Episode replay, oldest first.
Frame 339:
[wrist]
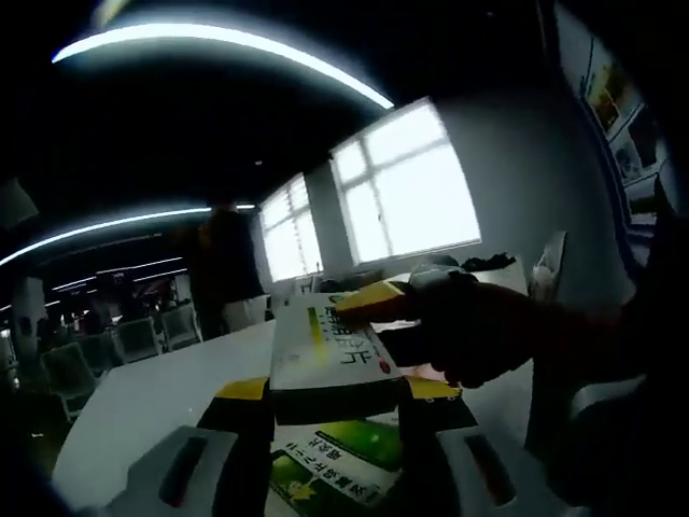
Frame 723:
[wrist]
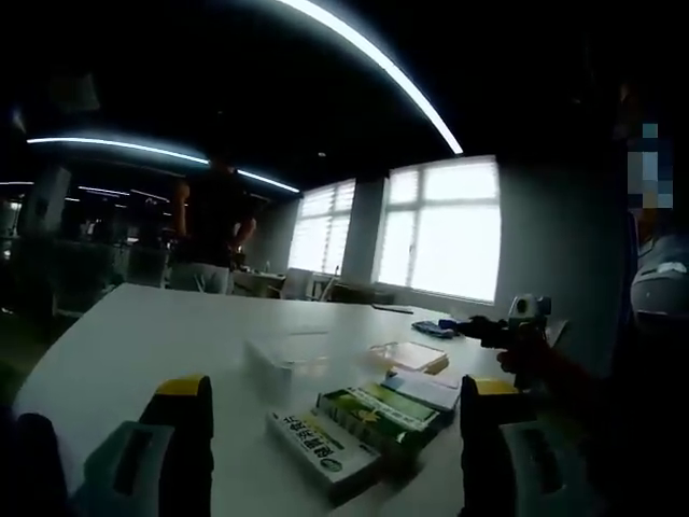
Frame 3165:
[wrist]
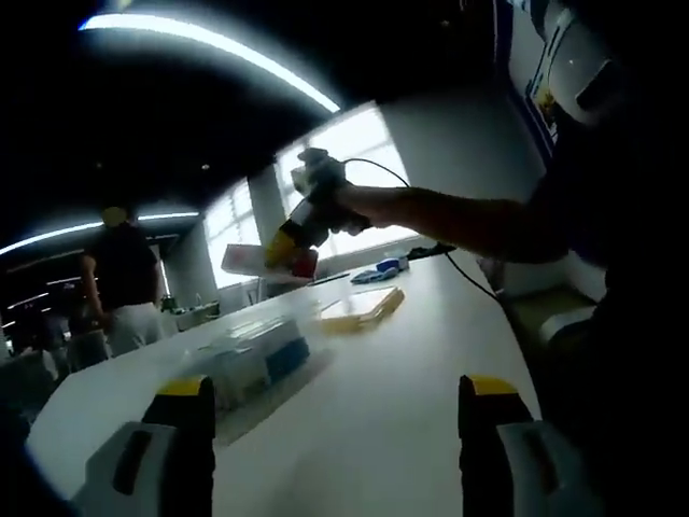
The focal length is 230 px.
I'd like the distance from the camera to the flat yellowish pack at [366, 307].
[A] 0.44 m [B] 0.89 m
[A]
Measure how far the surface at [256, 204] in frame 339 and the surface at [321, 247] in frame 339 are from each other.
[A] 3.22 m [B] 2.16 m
[B]
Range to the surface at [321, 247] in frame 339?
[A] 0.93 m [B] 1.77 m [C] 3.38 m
[C]
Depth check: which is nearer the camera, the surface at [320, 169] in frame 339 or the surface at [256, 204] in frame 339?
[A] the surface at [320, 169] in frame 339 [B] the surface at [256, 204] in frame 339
[A]
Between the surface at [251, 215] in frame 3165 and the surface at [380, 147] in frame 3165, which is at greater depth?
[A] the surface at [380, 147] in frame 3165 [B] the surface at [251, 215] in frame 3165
[B]
